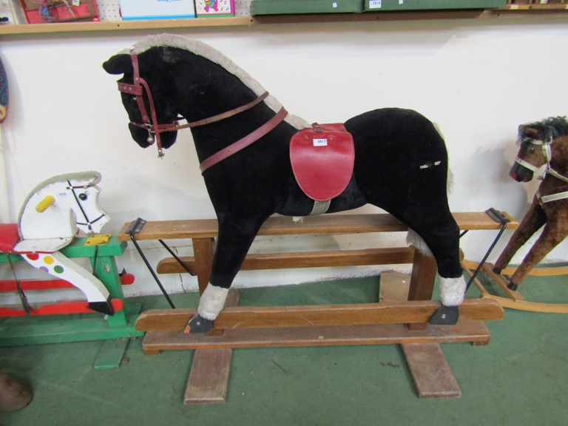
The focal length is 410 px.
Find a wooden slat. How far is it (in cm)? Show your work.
Pixel: (304, 226)
Opposite edges: (117, 235), (514, 220)
Apparent size = √((514 − 117)² + (235 − 220)²) = 397 px
True size ≈ 131.5 cm
Distance from the camera = focal length × true size / apparent size = 410 × 131.5 / 397 = 135.8 cm
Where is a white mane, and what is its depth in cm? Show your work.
Pixel: (219, 61)
Opposite edges: (148, 35), (310, 126)
Apparent size = √((310 − 148)² + (126 − 35)²) = 186 px
True size ≈ 47.0 cm
Distance from the camera = focal length × true size / apparent size = 410 × 47.0 / 186 = 103.6 cm
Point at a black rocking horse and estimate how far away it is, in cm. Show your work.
Pixel: (268, 168)
Opposite edges: (103, 64), (458, 236)
Apparent size = √((458 − 103)² + (236 − 64)²) = 394 px
True size ≈ 109.2 cm
Distance from the camera = focal length × true size / apparent size = 410 × 109.2 / 394 = 113.6 cm
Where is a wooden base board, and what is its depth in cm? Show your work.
Pixel: (316, 338)
Opposite edges: (142, 344), (488, 332)
Apparent size = √((488 − 142)² + (344 − 332)²) = 346 px
True size ≈ 124.1 cm
Distance from the camera = focal length × true size / apparent size = 410 × 124.1 / 346 = 147.1 cm
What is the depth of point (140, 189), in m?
1.620
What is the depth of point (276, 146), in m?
1.120
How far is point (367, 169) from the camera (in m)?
1.147
